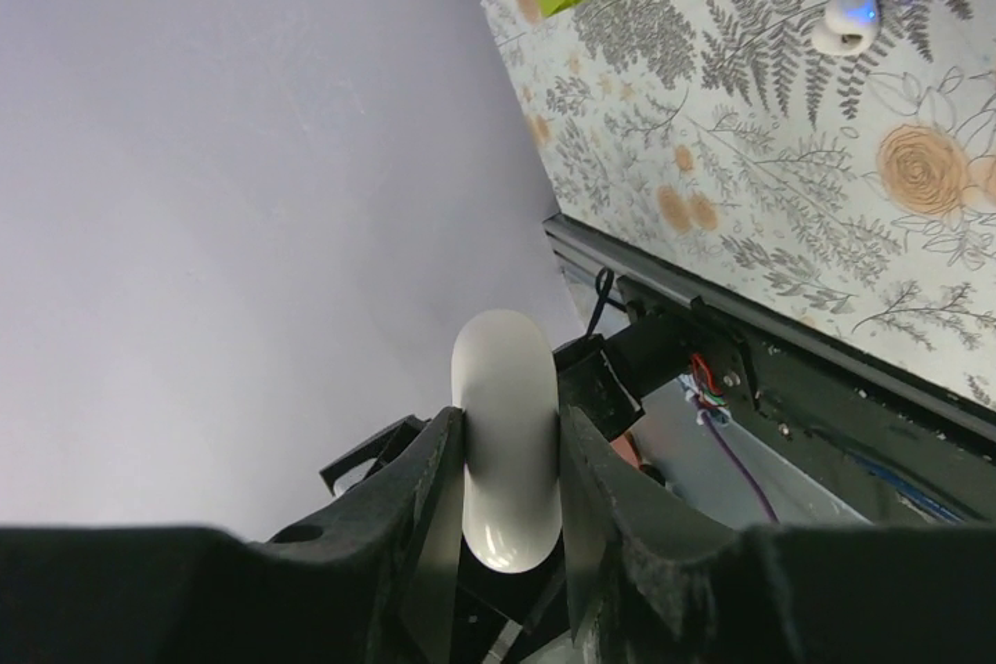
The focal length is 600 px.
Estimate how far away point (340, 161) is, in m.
0.688
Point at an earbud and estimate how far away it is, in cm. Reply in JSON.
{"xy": [845, 31], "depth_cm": 22.9}
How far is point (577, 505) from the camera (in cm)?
9.8
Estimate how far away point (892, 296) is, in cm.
29.0
